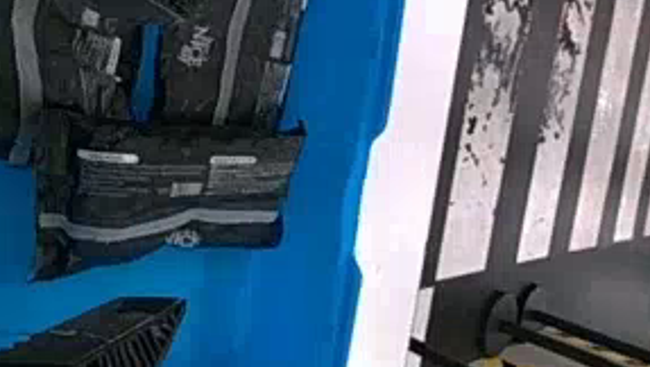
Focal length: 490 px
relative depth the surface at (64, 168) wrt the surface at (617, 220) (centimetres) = -335.3
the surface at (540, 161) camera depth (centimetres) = 241.4
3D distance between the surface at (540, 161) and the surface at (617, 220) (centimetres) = 165.4
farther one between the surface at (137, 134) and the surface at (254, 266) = surface at (254, 266)
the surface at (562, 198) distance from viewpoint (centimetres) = 271.3
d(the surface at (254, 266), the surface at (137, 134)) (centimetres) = 14.7
